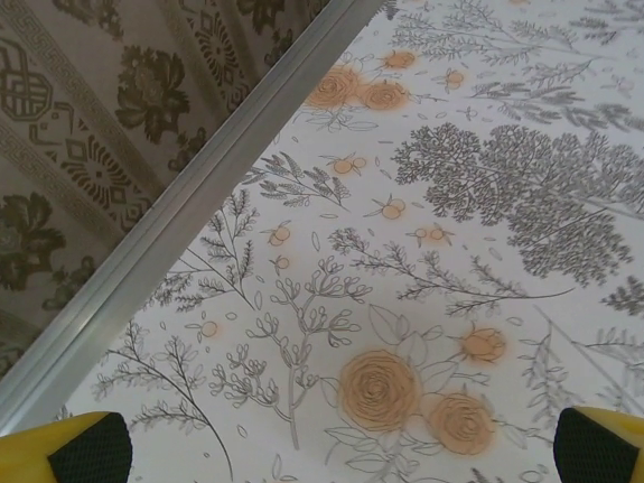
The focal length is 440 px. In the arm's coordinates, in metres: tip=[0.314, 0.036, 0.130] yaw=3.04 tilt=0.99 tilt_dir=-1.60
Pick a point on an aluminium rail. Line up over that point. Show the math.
Aluminium rail: at (171, 237)
Where the gripper would land: (370, 478)
Error right in the picture ≈ -0.123 m
Error up in the picture ≈ 0.145 m
Picture right, in the arm's axes = (cos(yaw), sin(yaw)) = (cos(3.04), sin(3.04)) = (-0.995, 0.101)
Picture up, in the arm's axes = (-sin(yaw), cos(yaw)) = (-0.101, -0.995)
Move = error right × picture right + error up × picture up = -0.123 × (-0.995, 0.101) + 0.145 × (-0.101, -0.995) = (0.108, -0.157) m
Goal = tip + move = (0.314, 0.036) + (0.108, -0.157) = (0.422, -0.121) m
Distance to move = √(0.108² + (-0.157)²) = 0.191 m
Lined up before moving (within 0.02 m)? 0.191 ≥ 0.02, so no
